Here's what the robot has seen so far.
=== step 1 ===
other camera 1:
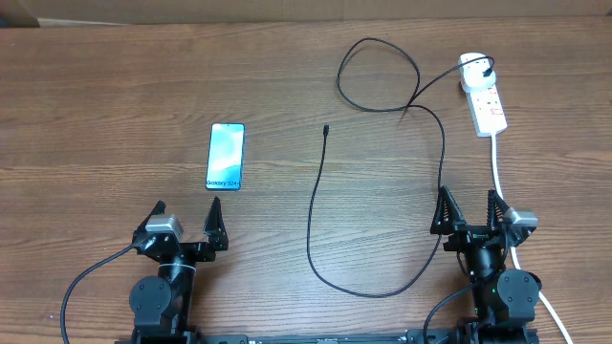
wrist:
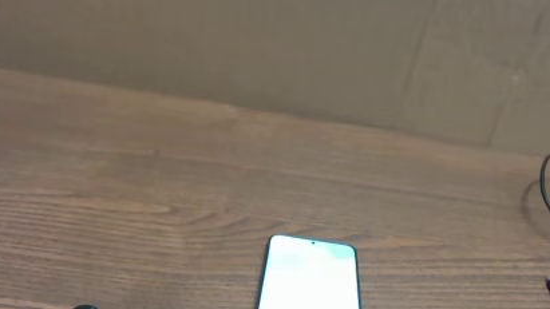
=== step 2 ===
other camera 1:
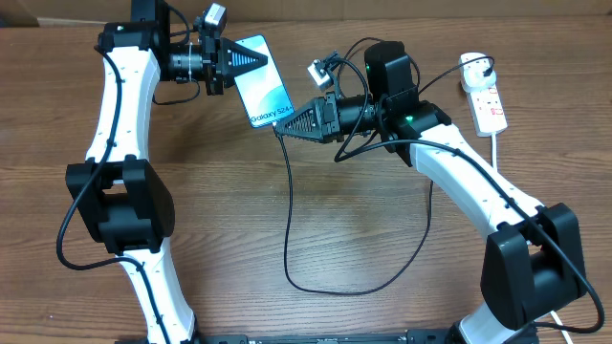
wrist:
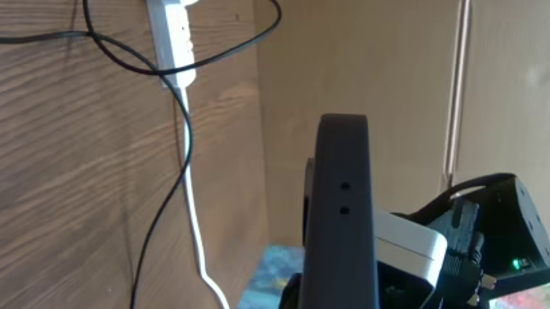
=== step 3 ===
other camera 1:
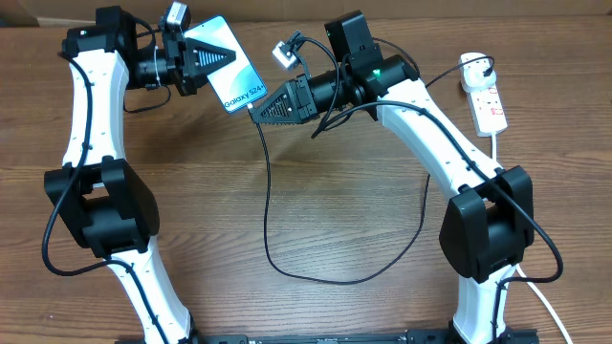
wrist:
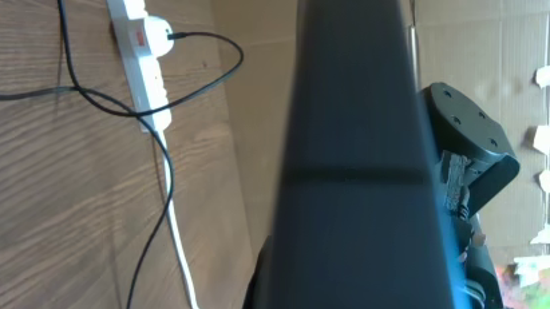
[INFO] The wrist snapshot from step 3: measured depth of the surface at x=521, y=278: 103 centimetres
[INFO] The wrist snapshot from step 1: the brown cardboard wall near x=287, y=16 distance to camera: 57 centimetres
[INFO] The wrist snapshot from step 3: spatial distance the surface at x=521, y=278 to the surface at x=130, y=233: 96 centimetres
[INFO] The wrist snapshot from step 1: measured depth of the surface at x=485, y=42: 56 centimetres
